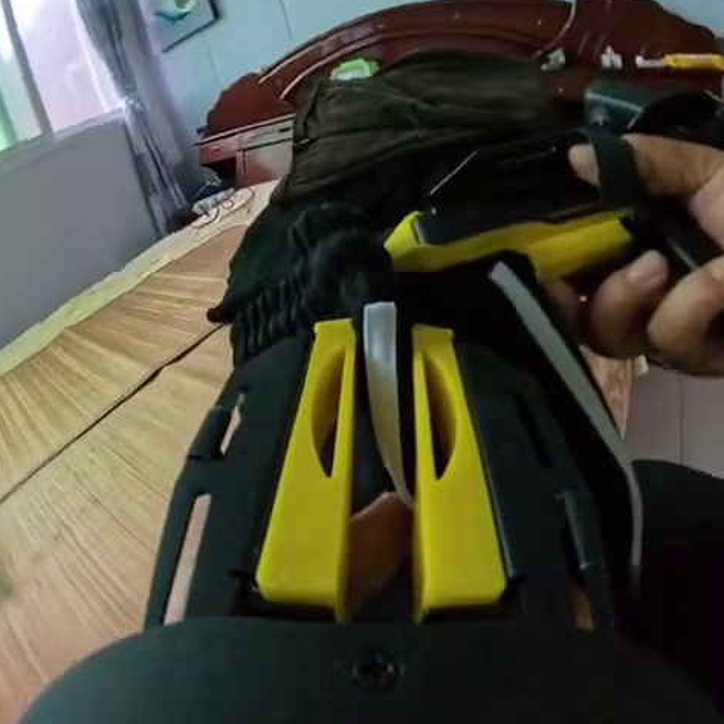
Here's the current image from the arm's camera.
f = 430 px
The actual distance between the spot at (129, 31) and the spot at (89, 310) is close to 1.97 metres.
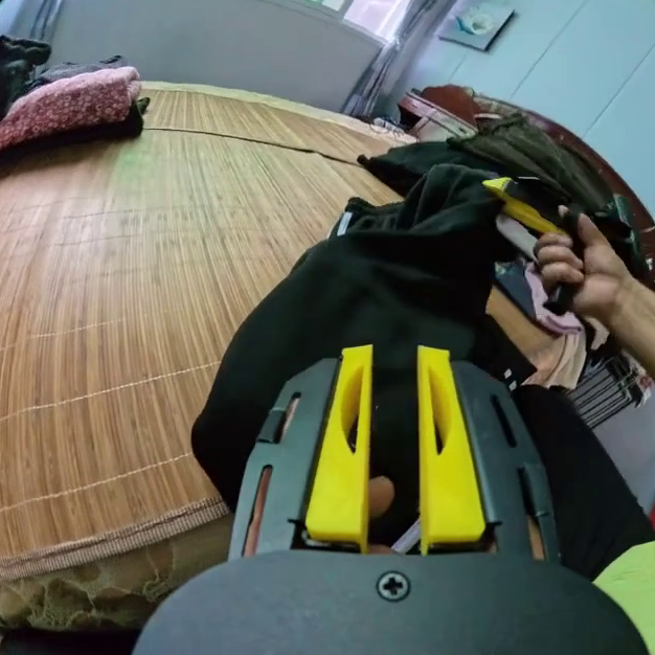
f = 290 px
The actual distance between the spot at (514, 273) and the spot at (198, 519) is close to 0.85 metres.
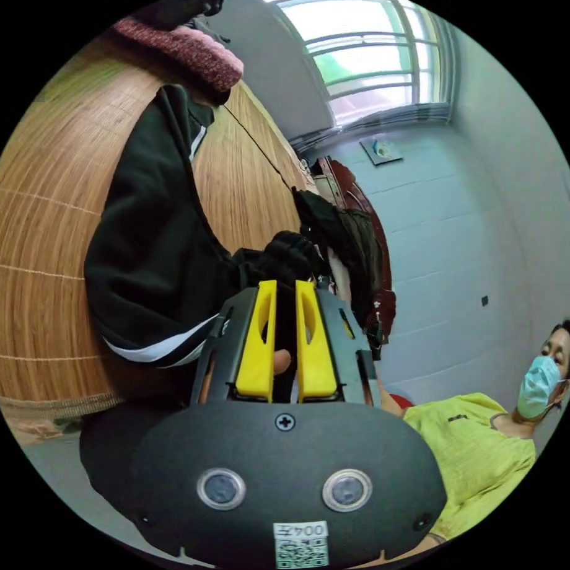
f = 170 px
The actual distance between the spot at (436, 303) and the spot at (401, 163) is close to 1.95 metres.
